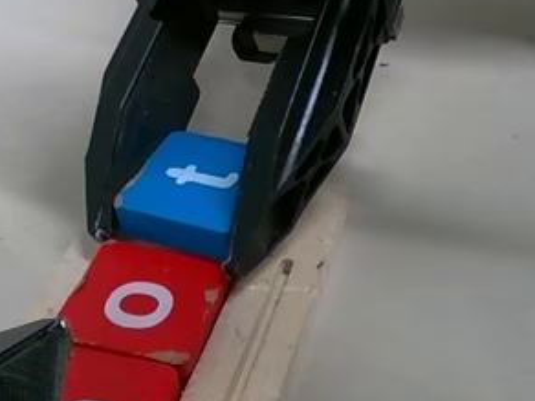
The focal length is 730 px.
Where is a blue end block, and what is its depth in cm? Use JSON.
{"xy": [178, 205], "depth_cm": 16.1}
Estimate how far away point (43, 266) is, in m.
0.181
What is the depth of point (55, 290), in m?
0.174
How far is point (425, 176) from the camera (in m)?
0.202
